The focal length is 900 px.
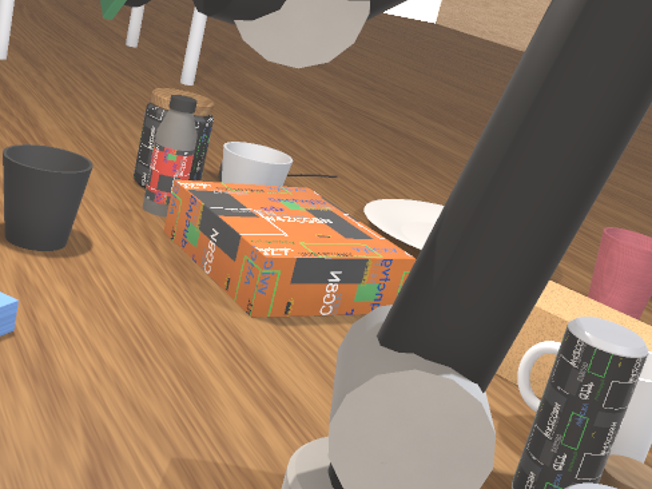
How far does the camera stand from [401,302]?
504 millimetres

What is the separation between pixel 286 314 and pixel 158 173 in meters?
0.269

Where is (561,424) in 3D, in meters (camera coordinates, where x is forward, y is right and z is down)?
(0.608, 0.155, 0.118)

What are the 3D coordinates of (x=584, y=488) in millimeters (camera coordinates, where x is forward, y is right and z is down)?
(450, 125, 118)

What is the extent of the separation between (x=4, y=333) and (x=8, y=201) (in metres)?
0.193

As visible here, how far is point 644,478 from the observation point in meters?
0.652

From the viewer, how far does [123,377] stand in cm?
66.2

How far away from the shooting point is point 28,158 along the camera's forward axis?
86.7cm

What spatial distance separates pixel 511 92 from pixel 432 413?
17.2cm

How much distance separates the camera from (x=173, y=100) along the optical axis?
3.249 ft

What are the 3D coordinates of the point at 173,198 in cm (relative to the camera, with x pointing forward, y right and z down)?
(95.7, -16.4, -4.9)

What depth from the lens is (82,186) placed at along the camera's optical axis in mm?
838

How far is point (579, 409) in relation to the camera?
0.600m

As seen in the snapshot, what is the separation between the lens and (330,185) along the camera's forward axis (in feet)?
4.401

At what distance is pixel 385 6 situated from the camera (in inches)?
22.10
